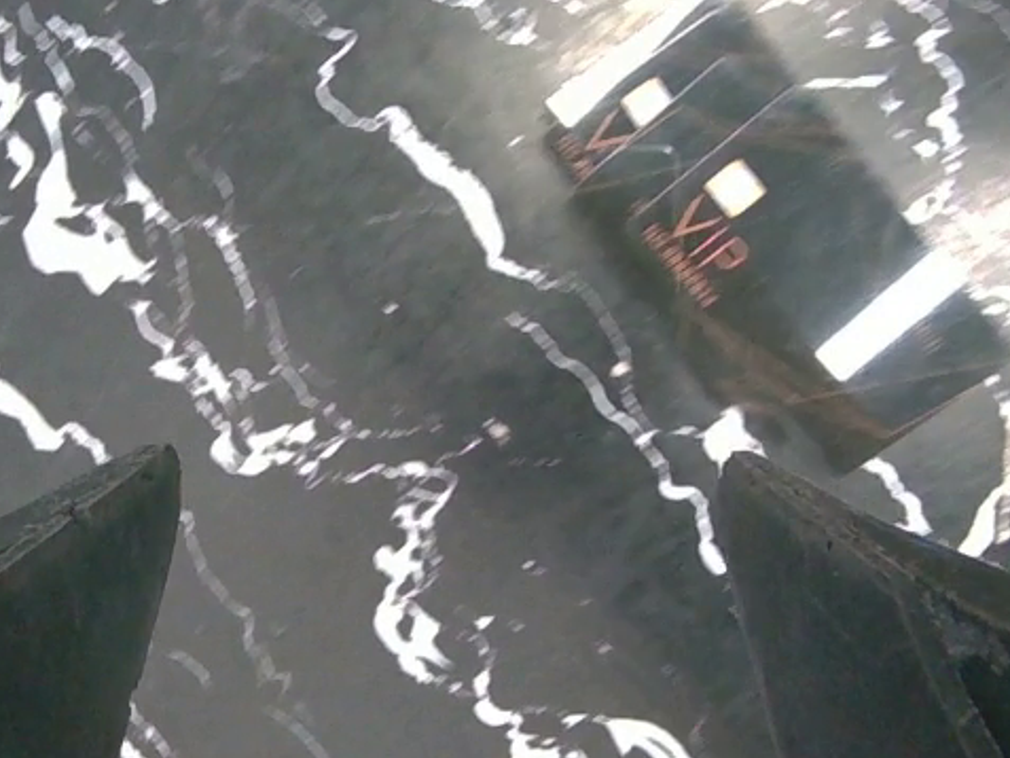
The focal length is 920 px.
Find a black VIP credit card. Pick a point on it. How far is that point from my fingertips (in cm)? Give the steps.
Where the fingertips would meet: pixel (442, 469), depth ≈ 14.9 cm
Black VIP credit card: pixel (833, 329), depth ≈ 23.0 cm
Forward = object depth - fingertip depth = 23.0 - 14.9 = 8.1 cm
Right of the fingertips ≈ 9.7 cm
Down from the fingertips ≈ -2.5 cm
Distance = √(forward² + right² + down²) = √(8.1² + 9.7² + (-2.5)²) = 12.9 cm
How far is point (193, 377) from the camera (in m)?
0.264
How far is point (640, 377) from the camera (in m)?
0.243
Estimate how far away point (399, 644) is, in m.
0.269
